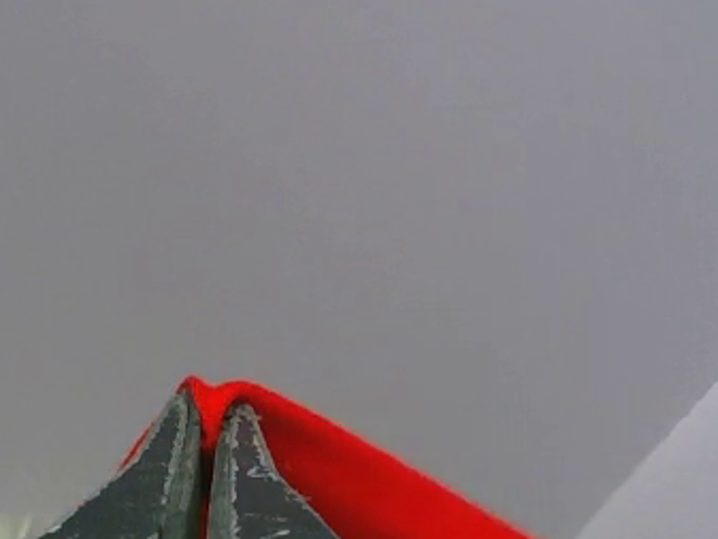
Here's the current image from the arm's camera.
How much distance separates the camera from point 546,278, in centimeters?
approximately 79.8 cm

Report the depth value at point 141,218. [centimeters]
approximately 62.1 cm

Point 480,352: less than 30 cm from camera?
no

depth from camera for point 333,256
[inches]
approximately 27.7 in

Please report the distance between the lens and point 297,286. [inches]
approximately 27.9 in

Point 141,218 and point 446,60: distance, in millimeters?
approximately 254 mm

